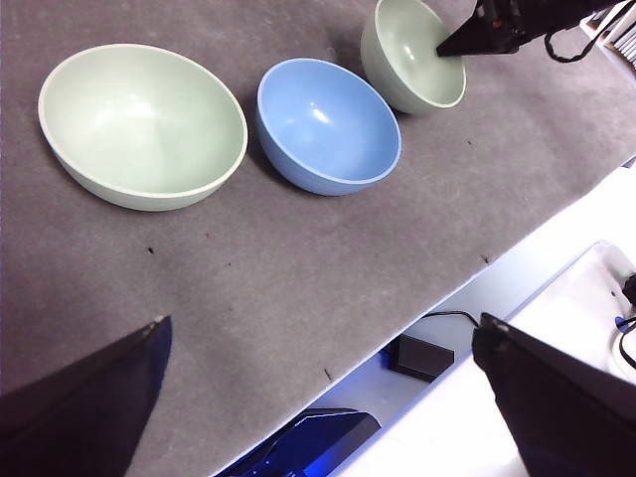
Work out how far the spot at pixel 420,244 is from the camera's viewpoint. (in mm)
443 millimeters
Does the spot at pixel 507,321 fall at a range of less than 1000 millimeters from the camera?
yep
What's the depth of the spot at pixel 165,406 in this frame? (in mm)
288 millimeters
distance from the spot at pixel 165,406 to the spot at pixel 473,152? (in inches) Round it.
17 inches
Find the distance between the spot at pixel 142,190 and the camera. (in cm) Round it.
34 centimeters
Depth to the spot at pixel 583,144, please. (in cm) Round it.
67 centimeters
